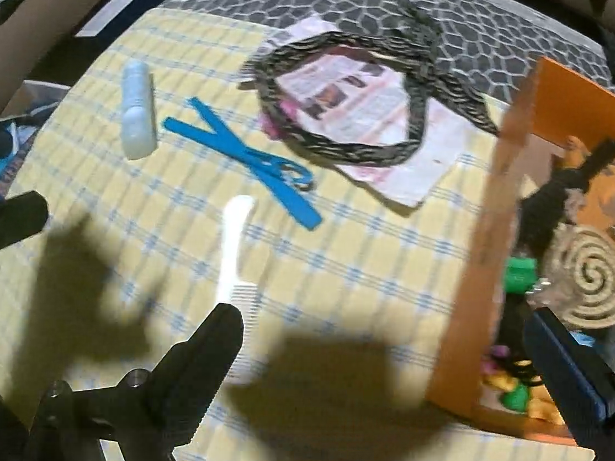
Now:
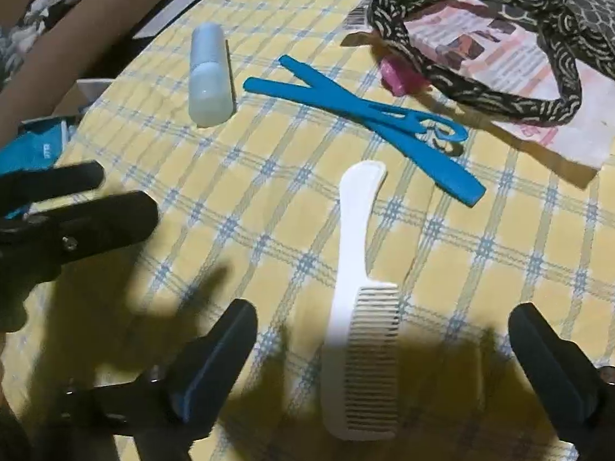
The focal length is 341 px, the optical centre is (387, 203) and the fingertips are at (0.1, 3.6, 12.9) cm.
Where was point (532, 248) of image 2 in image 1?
[353, 262]
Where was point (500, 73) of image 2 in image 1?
[357, 117]
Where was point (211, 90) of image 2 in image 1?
[137, 133]
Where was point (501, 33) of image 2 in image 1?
[370, 77]
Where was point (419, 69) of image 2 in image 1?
[281, 126]
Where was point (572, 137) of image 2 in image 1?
[402, 176]
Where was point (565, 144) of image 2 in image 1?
[394, 182]
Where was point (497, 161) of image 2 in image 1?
[338, 195]
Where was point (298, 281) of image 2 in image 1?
[196, 280]
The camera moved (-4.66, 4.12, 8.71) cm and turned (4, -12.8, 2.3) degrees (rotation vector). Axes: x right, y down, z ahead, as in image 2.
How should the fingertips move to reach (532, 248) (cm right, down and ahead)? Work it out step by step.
In image 1: (353, 262)
Lens distortion: too large to triangulate
Depth by eye ≈ 17.9 cm
Right of the camera ≈ 8.2 cm
Down from the camera ≈ 2.5 cm
From the fingertips = (right, down, depth) − fingertips = (8.2, 2.5, 17.9) − (0.1, 3.6, 12.9) = (8.1, -1.1, 5.0) cm
Between the fingers? no
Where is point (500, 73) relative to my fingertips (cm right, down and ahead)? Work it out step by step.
In image 1: (357, 117)
Lens distortion: too large to triangulate
Depth by eye ≈ 23.6 cm
Right of the camera ≈ 8.6 cm
Down from the camera ≈ -9.9 cm
From the fingertips = (right, down, depth) − fingertips = (8.6, -9.9, 23.6) − (0.1, 3.6, 12.9) = (8.5, -13.5, 10.7) cm
Between the fingers? no
